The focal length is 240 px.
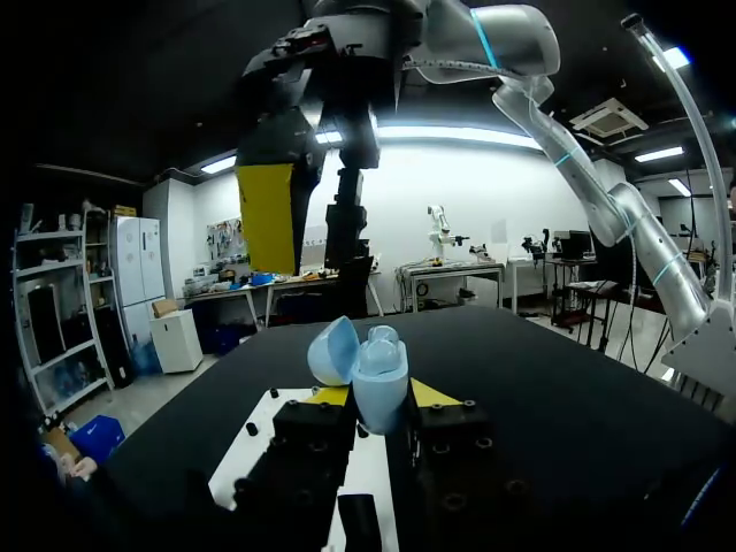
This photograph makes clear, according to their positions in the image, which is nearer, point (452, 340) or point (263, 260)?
point (263, 260)

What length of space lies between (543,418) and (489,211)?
3.283 meters

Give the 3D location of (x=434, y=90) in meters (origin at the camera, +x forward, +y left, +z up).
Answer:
(2.249, -0.621, 2.515)

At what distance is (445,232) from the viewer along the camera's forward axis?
2583mm

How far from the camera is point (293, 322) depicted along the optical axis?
244.7cm

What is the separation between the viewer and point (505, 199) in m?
2.955

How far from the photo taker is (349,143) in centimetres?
14.2

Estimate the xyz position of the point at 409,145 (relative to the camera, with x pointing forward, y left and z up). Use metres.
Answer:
(2.887, -0.343, 1.967)

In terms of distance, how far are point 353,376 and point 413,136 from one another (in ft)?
10.504

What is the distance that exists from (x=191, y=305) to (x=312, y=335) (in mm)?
3047

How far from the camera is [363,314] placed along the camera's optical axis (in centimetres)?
236.6

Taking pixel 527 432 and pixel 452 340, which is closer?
pixel 527 432

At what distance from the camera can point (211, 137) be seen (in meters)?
2.200

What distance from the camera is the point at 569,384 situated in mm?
230

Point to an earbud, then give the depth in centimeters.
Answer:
(384, 335), 11.8 centimeters

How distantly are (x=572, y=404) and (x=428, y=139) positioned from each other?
3500 mm

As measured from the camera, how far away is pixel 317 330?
59.8 centimetres

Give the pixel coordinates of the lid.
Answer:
(332, 349)

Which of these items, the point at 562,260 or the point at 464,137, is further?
the point at 464,137
